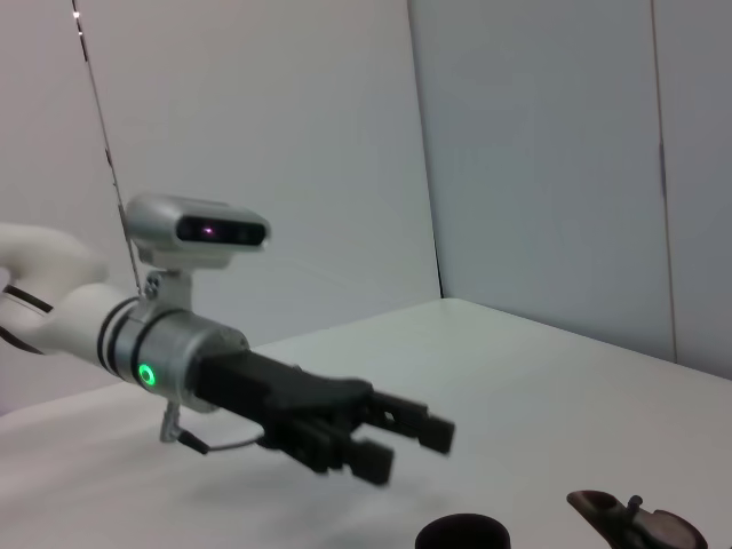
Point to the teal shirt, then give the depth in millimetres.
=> not visible
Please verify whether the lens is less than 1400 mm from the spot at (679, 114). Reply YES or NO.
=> YES
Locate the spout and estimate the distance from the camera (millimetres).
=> (623, 515), 265 mm
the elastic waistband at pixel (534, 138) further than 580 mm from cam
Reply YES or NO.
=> no elastic waistband visible
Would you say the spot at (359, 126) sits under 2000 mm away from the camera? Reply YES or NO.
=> YES
